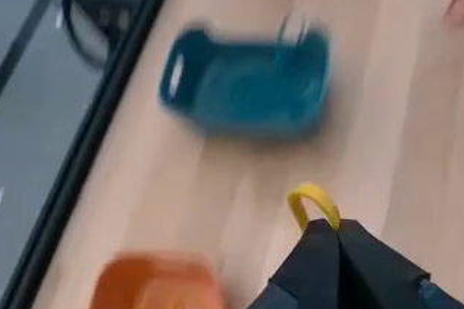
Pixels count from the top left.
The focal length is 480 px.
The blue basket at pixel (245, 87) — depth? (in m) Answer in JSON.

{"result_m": 0.490}

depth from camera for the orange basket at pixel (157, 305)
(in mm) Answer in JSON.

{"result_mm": 419}

